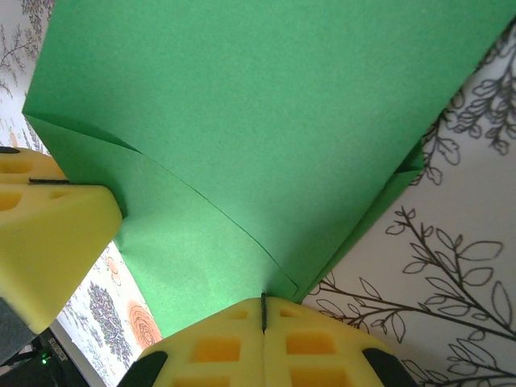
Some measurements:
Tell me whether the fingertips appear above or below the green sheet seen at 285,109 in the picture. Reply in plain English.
The fingertips appear below the green sheet seen at 285,109 in the picture.

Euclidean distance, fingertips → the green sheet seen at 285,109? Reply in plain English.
My estimate: 2.4 inches.

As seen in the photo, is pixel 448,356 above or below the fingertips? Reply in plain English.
Pixel 448,356 appears below the fingertips in the photo.

